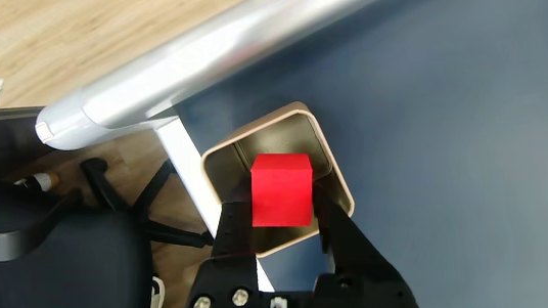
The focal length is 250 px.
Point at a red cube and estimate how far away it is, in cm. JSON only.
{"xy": [280, 190], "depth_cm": 13.7}
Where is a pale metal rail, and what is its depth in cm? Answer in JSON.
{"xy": [310, 0], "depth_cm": 11.4}
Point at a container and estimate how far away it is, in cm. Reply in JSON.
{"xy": [228, 166], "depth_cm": 17.7}
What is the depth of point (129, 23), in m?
0.918
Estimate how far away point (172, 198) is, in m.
1.025
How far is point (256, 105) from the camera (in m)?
0.213
